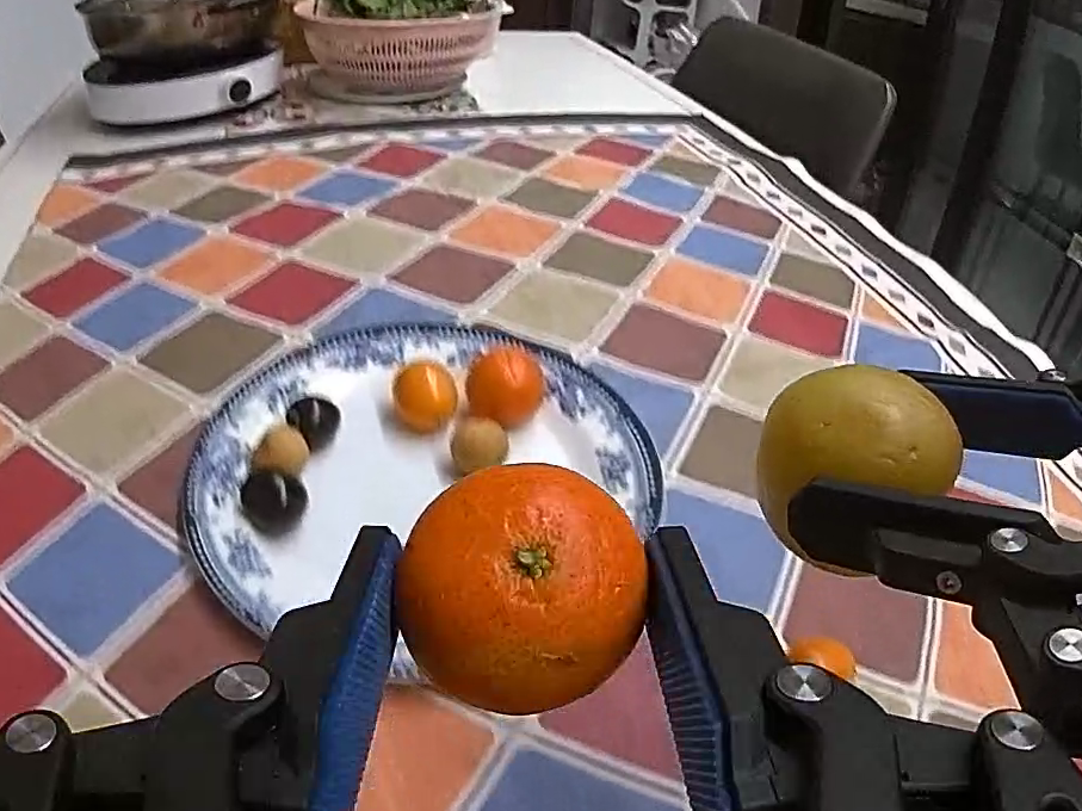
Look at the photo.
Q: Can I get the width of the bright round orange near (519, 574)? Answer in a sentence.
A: To grasp the bright round orange near (519, 574), the gripper must open about 3.7 cm.
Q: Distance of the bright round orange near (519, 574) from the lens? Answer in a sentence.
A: In camera coordinates, the bright round orange near (519, 574) has a depth of 9.8 cm.
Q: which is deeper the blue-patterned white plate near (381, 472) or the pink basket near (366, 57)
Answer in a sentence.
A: Of the two, the blue-patterned white plate near (381, 472) and the pink basket near (366, 57), the farther is the pink basket.
